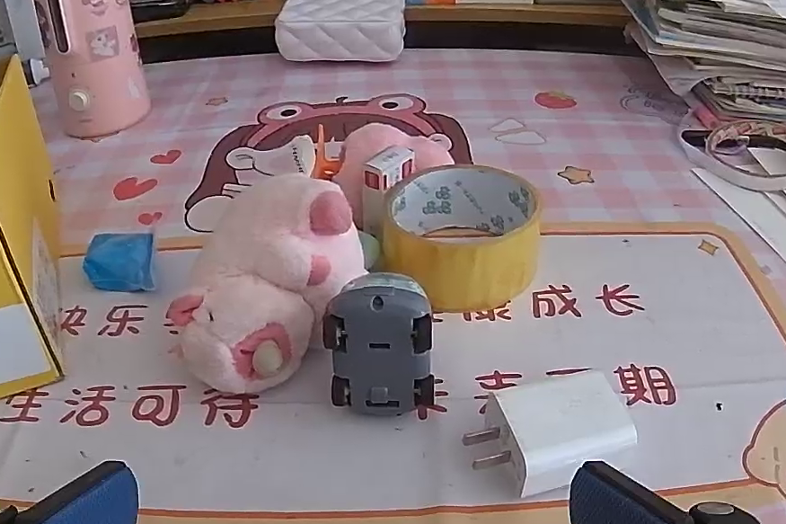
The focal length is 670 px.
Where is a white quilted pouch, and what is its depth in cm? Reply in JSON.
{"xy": [341, 26], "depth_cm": 59.0}
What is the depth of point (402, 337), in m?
0.26
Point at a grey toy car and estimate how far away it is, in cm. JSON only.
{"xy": [377, 354], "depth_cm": 26.5}
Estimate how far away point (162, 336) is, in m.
0.34
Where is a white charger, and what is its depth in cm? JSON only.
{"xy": [555, 430], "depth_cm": 24.6}
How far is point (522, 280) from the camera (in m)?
0.35
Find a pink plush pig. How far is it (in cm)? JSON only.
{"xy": [268, 287], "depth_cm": 28.3}
